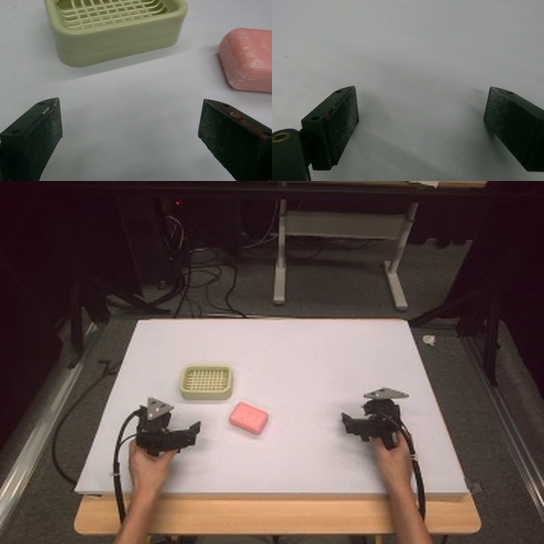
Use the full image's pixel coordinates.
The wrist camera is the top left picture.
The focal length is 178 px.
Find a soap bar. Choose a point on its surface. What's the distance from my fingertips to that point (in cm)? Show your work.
Where the fingertips would meet: pixel (128, 109), depth ≈ 11.4 cm
Soap bar: pixel (257, 59), depth ≈ 13.1 cm
Forward = object depth − fingertip depth = 13.1 − 11.4 = 1.7 cm
Right of the fingertips ≈ 9.8 cm
Down from the fingertips ≈ -3.6 cm
Distance = √(forward² + right² + down²) = √(1.7² + 9.8² + (-3.6)²) = 10.6 cm
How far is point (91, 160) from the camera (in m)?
0.114
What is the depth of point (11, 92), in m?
0.139
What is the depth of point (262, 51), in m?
0.135
